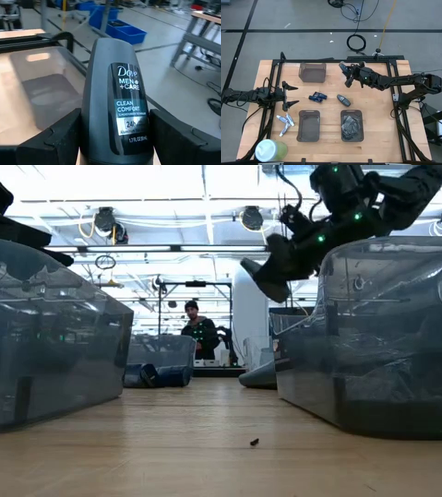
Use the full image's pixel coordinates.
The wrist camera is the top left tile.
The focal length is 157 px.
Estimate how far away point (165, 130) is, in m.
0.079
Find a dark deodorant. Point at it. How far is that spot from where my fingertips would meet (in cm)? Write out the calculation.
Where the fingertips would meet: pixel (114, 114), depth ~ 10.9 cm
Dark deodorant: pixel (115, 96), depth ~ 8.4 cm
Forward = object depth - fingertip depth = 8.4 - 10.9 = -2.5 cm
Right of the fingertips ~ -0.2 cm
Down from the fingertips ~ -1.4 cm
Straight-line distance = sqrt(forward**2 + right**2 + down**2) = sqrt((-2.5)**2 + (-0.2)**2 + (-1.4)**2) = 2.9 cm
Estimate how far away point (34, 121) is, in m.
0.319
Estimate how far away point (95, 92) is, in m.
0.087
